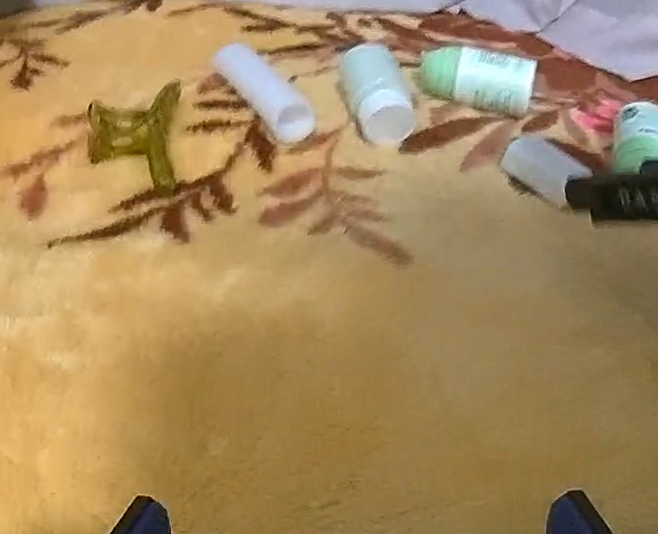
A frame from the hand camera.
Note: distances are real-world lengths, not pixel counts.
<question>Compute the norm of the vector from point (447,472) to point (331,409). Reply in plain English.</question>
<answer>Roughly 0.041 metres.</answer>
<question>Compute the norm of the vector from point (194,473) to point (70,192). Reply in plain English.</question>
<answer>Roughly 0.204 metres.</answer>
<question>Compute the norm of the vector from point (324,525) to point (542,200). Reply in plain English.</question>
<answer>Roughly 0.272 metres.</answer>
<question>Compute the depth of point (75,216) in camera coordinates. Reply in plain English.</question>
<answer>Approximately 0.287 metres.</answer>
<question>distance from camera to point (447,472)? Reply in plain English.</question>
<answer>Maybe 0.165 metres.</answer>
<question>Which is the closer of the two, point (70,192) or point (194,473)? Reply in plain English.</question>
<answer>Pretty sure it's point (194,473).</answer>
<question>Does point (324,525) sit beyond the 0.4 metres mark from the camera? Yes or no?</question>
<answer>no</answer>
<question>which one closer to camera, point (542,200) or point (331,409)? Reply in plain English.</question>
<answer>Point (331,409), I think.</answer>
